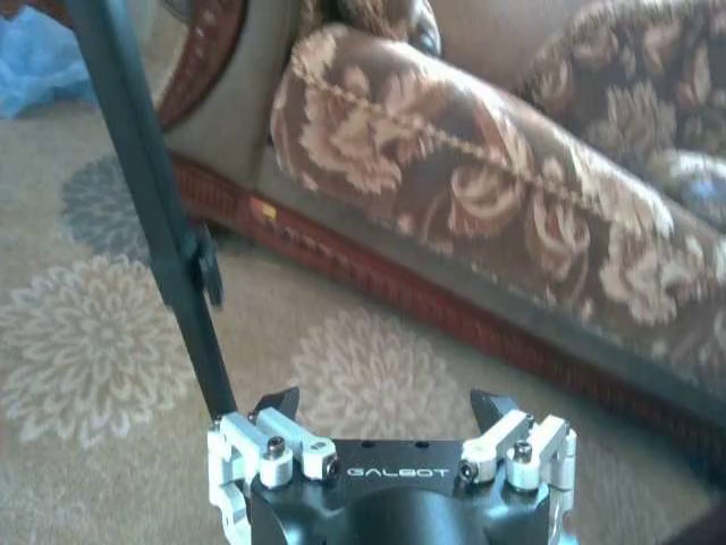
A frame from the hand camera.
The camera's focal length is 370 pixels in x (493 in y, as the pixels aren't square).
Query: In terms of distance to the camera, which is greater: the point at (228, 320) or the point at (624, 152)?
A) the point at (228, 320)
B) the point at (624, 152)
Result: B
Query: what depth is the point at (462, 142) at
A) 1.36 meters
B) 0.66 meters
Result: B
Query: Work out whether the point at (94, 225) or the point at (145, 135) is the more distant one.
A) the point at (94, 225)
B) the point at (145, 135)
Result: A
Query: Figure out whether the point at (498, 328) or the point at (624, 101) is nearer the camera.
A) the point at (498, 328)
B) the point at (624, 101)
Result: A
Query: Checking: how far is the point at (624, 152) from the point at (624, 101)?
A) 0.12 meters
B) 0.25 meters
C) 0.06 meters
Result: A
